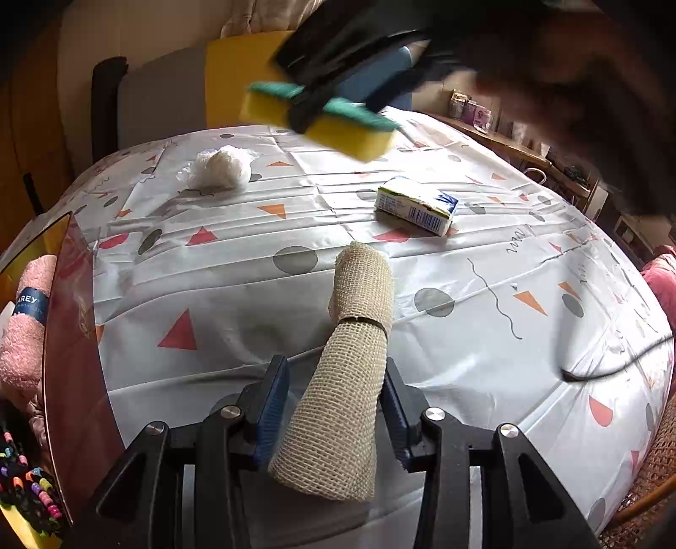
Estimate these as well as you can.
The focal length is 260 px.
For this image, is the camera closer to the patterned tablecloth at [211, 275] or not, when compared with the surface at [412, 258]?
yes
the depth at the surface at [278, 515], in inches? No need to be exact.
The depth is 3 inches.
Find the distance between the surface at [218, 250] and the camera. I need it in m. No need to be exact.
0.18 metres or so.
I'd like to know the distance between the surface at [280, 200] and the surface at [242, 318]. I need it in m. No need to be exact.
Approximately 0.15 metres.
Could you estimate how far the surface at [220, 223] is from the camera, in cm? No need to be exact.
21 centimetres from the camera.
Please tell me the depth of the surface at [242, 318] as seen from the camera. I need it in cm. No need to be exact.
That's 14 centimetres.
